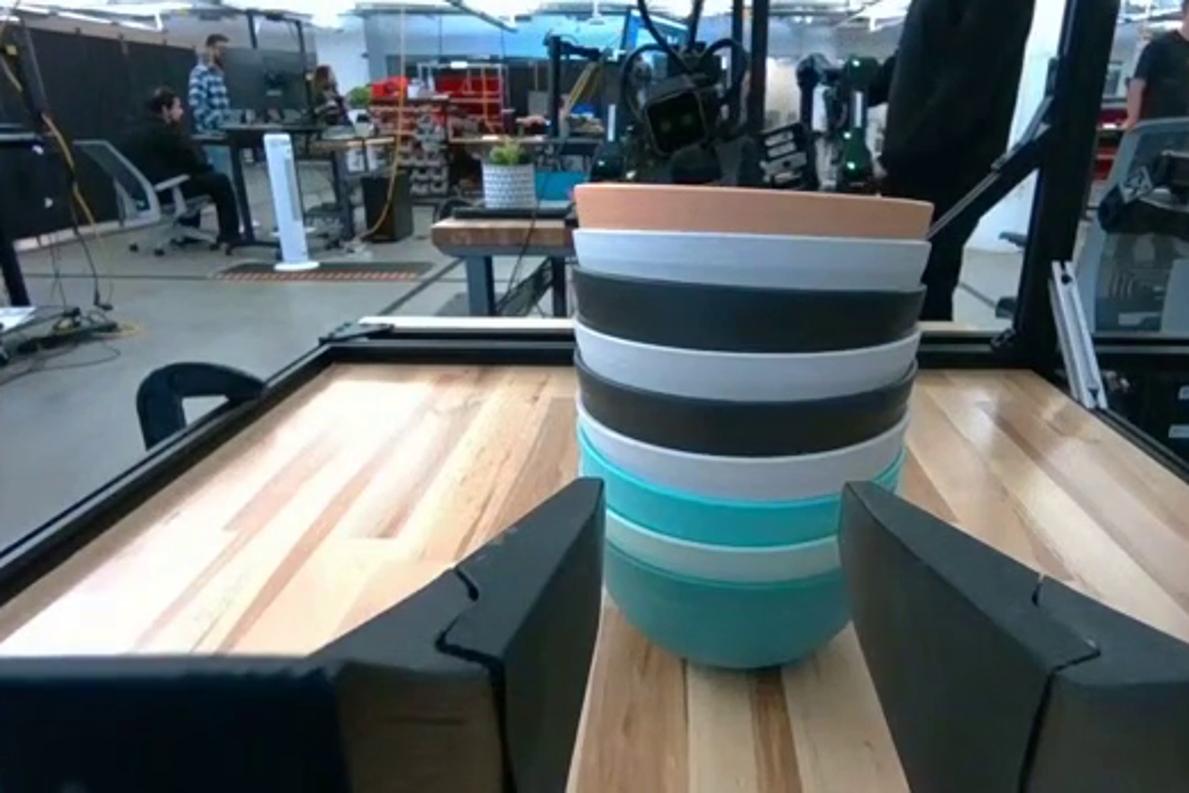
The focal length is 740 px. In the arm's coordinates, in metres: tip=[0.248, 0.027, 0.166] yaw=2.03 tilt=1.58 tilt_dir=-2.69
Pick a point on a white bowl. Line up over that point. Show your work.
White bowl: at (720, 258)
Going straight down, the gripper lands: below the image
Offset right in the image ~ 0.008 m
Offset up in the image ~ 0.142 m
Image right, in the arm's axes = (cos(yaw), sin(yaw)) = (cos(2.03), sin(2.03)) = (-0.443, 0.896)
Image up, in the arm's axes = (-sin(yaw), cos(yaw)) = (-0.896, -0.443)
Move = offset right * image right + offset up * image up = 0.008 * (-0.443, 0.896) + 0.142 * (-0.896, -0.443) = (-0.131, -0.056) m
New position = tip + move = (0.248, 0.027) + (-0.131, -0.056) = (0.117, -0.029) m
Length of the move = sqrt((-0.131)**2 + (-0.056)**2) = 0.142 m
Already lined up (within 0.02 m)? 0.142 >= 0.02, so no
